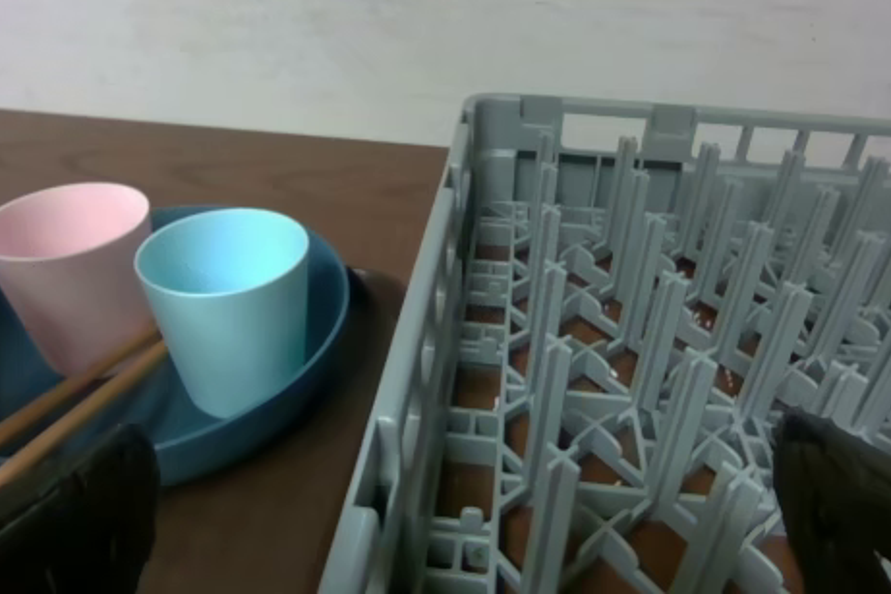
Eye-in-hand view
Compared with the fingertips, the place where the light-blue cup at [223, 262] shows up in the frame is higher.
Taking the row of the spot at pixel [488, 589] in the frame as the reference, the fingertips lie above it.
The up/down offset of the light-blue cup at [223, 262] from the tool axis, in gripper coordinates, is 6.8 centimetres down.
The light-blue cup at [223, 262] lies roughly 24.9 centimetres from the fingertips.
